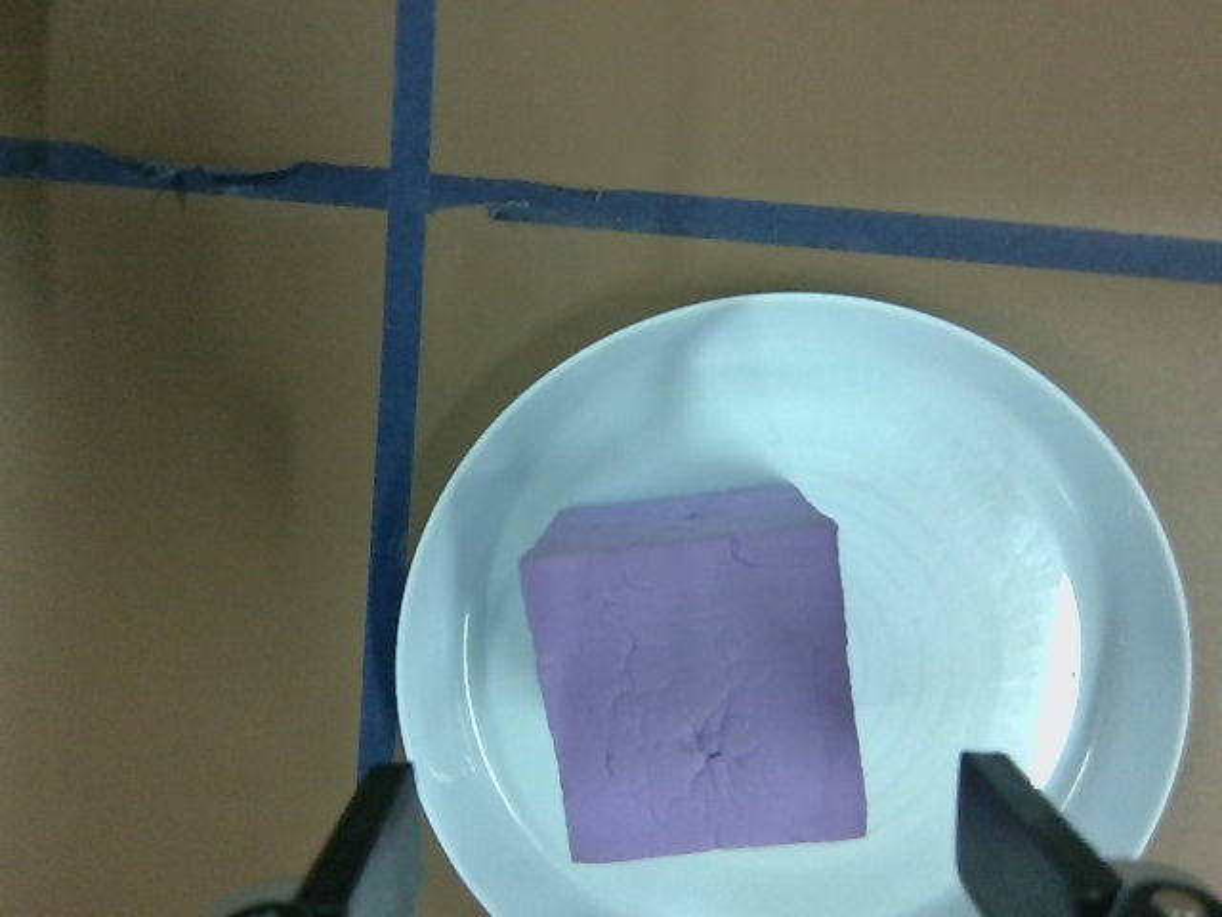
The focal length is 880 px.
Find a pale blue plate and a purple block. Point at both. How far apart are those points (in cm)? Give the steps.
Pale blue plate: at (1016, 612), depth ≈ 22.2 cm
Purple block: at (684, 616), depth ≈ 16.6 cm
Difference in the image plane ≈ 8.8 cm
Depth difference = 22.2 − 16.6 = 5.6 cm
Total distance = √(difference in the image plane² + depth difference²) = √(8.8² + 5.6²) = 10.4 cm
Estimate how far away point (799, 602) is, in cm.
16.5
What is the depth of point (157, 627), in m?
0.242
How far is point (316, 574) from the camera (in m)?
0.237
